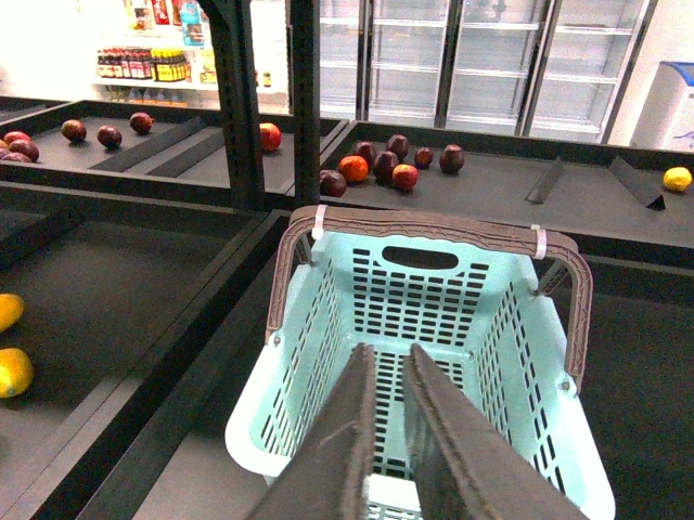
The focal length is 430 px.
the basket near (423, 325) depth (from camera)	26.1 inches
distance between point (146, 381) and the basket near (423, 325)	15.4 inches
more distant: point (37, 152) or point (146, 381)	Point (37, 152)
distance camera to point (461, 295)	24.7 inches
